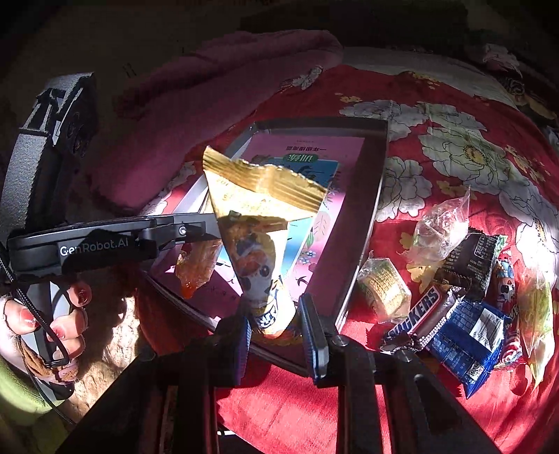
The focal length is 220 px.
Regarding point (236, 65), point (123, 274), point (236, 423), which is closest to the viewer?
point (236, 423)

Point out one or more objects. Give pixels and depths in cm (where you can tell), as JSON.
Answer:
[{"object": "blue packet", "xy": [468, 346]}, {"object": "yellow snack packet", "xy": [259, 224], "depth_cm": 8.2}, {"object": "black packet", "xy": [472, 258]}]

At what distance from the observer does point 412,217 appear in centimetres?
17.0

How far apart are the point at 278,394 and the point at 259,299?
99 mm

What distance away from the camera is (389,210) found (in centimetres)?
18.7

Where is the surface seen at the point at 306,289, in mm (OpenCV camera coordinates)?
(24, 37, 172)

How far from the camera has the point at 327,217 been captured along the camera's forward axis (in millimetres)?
203

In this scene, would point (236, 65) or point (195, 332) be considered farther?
point (236, 65)

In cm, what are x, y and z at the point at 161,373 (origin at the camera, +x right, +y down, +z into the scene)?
(-4.4, 4.9, 6.2)

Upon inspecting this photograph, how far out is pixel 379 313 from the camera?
12.7cm

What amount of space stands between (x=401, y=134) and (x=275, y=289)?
11.60 inches

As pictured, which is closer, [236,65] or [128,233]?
[128,233]

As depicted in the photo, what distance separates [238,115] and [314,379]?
0.50 meters

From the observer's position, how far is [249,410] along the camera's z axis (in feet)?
0.43

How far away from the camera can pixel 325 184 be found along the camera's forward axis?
0.23 meters

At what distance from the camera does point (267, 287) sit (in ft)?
0.29

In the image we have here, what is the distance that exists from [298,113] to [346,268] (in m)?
0.33

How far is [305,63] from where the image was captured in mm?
525
